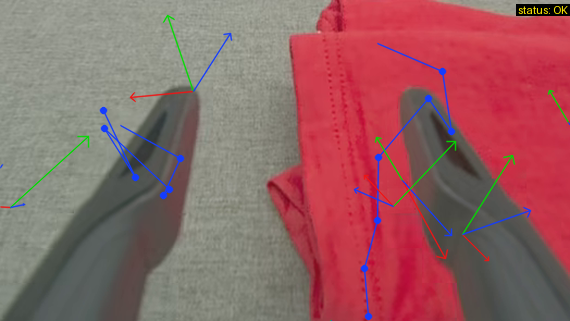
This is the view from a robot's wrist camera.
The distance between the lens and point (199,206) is 0.184 m.
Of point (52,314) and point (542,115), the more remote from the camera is point (542,115).
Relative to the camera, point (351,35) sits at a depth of 0.191 m.
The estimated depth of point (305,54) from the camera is 0.187 m.
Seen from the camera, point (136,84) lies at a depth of 0.223 m.
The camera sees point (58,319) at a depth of 0.069 m.
